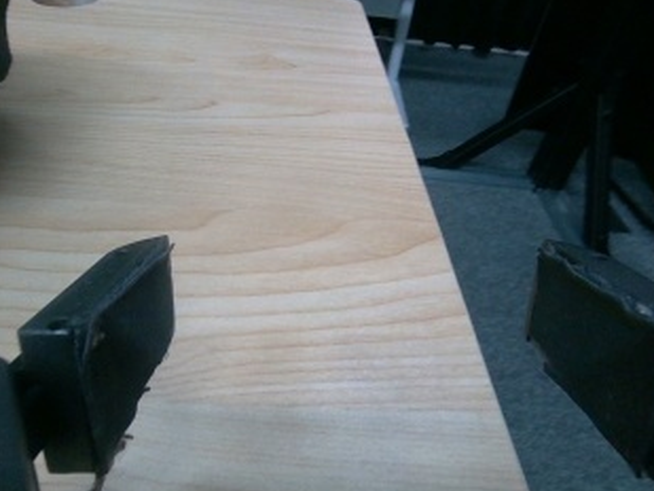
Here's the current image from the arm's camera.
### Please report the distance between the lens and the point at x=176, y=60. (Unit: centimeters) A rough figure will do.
The point at x=176, y=60 sits about 30 cm away.

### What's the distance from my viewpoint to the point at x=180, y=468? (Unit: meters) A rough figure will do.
It's 0.11 m away.

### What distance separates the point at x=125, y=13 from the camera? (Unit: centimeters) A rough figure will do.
It's 35 cm away.

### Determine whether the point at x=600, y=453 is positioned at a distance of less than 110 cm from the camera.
Yes.

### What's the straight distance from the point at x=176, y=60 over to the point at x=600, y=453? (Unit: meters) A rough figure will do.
Just about 0.88 m.

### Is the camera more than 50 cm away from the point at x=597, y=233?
Yes.

